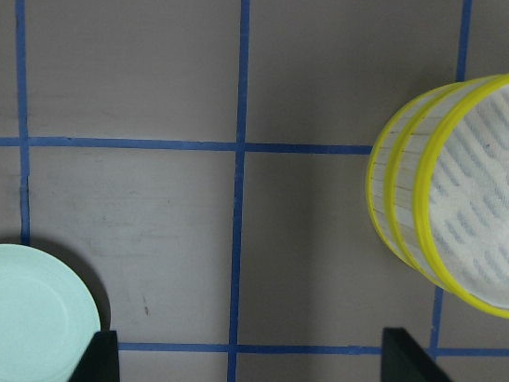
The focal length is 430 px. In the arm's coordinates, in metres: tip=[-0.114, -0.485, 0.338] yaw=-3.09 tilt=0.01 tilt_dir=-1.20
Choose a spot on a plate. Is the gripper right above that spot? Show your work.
Plate: at (11, 319)
Where the gripper would land: (225, 206)
Gap right in the image ≈ -0.251 m
Gap up in the image ≈ -0.131 m
Image right, in the arm's axes = (cos(yaw), sin(yaw)) = (cos(-3.09), sin(-3.09)) = (-0.999, -0.052)
Image up, in the arm's axes = (-sin(yaw), cos(yaw)) = (0.052, -0.999)
Move = gap right × image right + gap up × image up = -0.251 × (-0.999, -0.052) + (-0.131) × (0.052, -0.999) = (0.244, 0.144) m
New position = tip + move = (-0.114, -0.485) + (0.244, 0.144) = (0.130, -0.341) m
Distance to move = √(0.244² + 0.144²) = 0.283 m
Lined up (within 0.02 m)? 0.283 ≥ 0.02, so no
